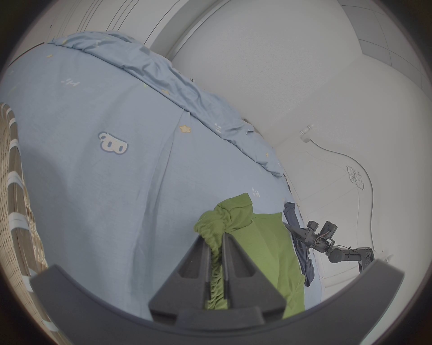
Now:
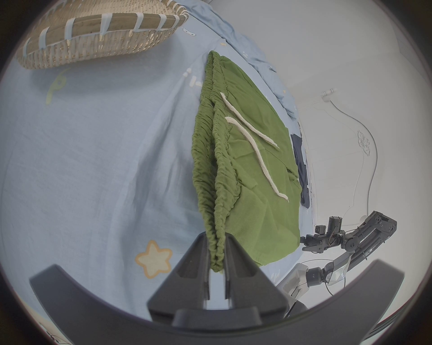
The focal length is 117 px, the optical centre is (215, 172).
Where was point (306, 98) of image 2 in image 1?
[285, 141]
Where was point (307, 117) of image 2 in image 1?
[290, 163]
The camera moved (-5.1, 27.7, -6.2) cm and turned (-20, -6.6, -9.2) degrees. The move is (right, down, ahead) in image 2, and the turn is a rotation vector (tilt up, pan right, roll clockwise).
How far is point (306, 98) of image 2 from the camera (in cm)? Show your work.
Match in image 1: (285, 141)
Lens distortion: too large to triangulate
Depth by eye ≈ 100.2 cm
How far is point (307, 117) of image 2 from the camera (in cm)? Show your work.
Match in image 1: (290, 163)
Lens distortion: too large to triangulate
Depth by eye ≈ 96.0 cm
